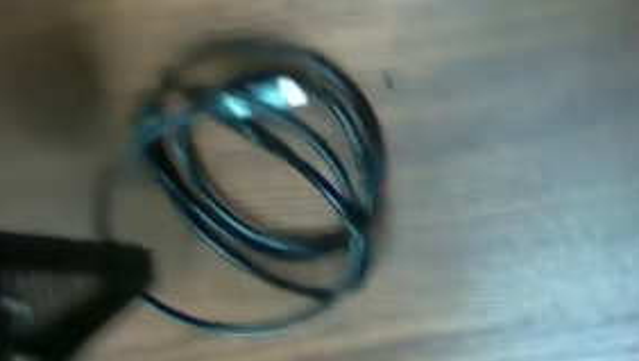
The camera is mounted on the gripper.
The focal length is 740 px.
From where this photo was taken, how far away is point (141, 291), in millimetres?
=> 298 millimetres.
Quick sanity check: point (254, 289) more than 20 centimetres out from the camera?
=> Yes.
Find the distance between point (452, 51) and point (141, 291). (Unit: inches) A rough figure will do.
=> 6 inches.
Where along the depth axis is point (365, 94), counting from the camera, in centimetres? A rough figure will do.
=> 27 centimetres.
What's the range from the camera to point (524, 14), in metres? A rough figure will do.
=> 0.24 metres.
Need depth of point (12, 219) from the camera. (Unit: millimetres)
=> 380 millimetres.
